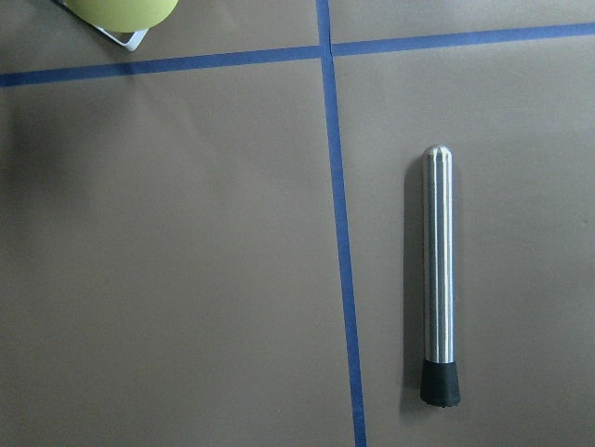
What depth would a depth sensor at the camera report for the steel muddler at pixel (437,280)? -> 34.7 centimeters.
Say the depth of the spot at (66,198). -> 34.6 centimeters.
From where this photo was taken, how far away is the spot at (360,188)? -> 35.5 centimeters.
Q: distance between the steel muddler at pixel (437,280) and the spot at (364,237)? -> 6.7 centimeters.
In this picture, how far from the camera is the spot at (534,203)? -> 36.1 centimeters.
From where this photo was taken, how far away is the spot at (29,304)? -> 35.1 centimeters.
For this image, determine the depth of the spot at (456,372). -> 37.1 centimeters.
